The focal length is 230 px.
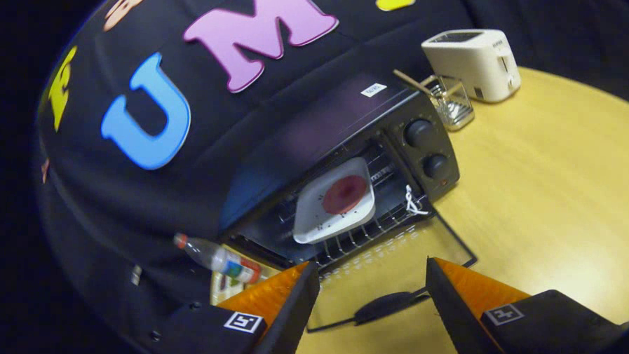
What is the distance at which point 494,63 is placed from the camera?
1.004ft

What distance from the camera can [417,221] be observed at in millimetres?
322

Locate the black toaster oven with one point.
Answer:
(364, 120)

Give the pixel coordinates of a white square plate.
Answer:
[315,219]

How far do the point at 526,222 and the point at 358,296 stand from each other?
279mm

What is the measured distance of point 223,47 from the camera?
48.7 cm

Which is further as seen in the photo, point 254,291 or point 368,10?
point 368,10

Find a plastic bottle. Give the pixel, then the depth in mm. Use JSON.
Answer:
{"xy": [217, 259], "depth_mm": 382}

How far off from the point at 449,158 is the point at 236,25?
2.128 ft

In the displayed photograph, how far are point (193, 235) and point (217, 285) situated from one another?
0.268m

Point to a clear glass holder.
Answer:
(453, 100)

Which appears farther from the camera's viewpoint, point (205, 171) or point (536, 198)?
point (205, 171)

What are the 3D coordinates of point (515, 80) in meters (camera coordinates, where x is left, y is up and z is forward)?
(-0.482, 0.282, 0.339)

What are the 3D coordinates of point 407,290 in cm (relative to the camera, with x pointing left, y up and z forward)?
(-11.6, -18.4, 25.6)

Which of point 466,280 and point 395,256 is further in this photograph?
point 395,256

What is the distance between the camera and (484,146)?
34.9 cm

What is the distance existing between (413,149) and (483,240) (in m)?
0.179

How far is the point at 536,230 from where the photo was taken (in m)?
0.180

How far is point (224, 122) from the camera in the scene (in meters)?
0.600

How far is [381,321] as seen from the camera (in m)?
0.240

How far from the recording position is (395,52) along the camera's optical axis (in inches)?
23.31

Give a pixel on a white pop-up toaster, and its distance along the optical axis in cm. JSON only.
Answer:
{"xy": [472, 62], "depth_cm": 34.3}
